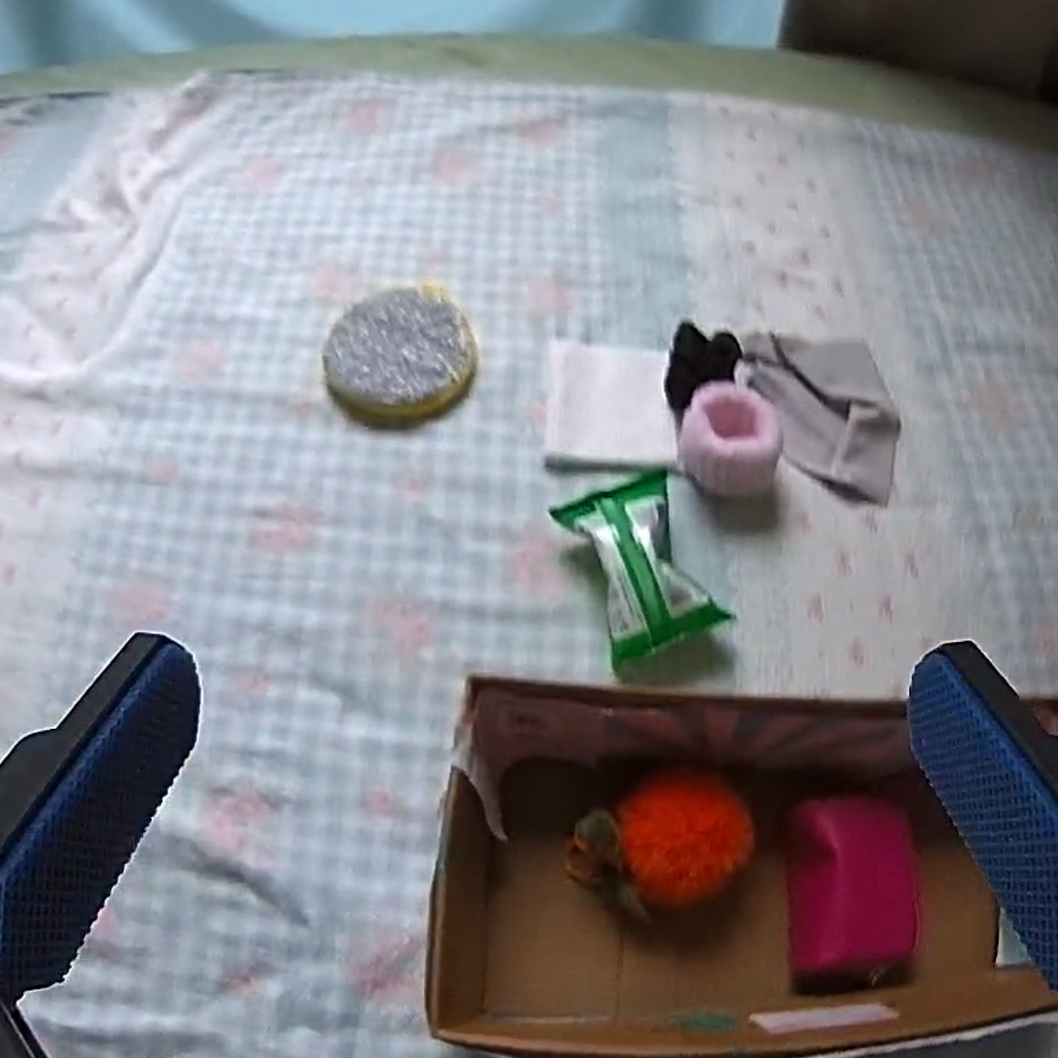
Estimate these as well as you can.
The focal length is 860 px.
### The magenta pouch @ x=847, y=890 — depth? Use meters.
0.350 meters

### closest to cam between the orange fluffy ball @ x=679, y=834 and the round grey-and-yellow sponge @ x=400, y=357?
the orange fluffy ball

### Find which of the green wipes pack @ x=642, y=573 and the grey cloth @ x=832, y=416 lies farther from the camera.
the grey cloth

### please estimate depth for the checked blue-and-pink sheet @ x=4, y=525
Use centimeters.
49.0 centimeters

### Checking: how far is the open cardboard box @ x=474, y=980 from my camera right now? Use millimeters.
334 millimeters

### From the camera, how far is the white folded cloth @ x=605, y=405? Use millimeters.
569 millimeters

